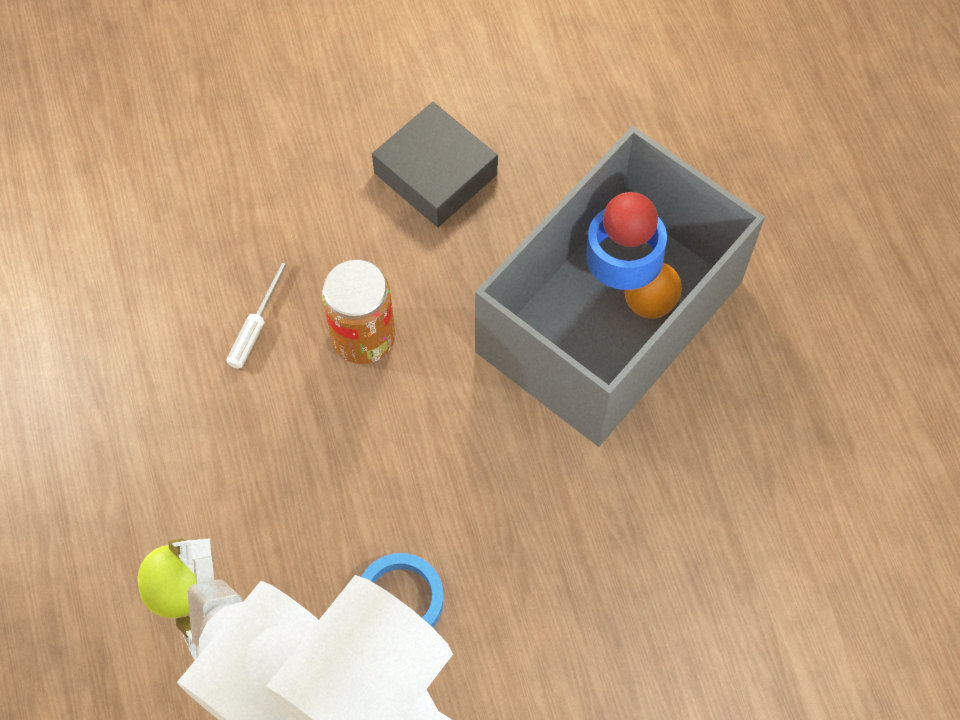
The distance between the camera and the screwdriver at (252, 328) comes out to 1.86 m.
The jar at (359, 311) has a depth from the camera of 1.74 m.
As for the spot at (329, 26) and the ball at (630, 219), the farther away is the spot at (329, 26).
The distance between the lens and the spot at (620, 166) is 1.85 m.
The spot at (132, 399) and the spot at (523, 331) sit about 0.51 m from each other.
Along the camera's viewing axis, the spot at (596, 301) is 1.90 m out.
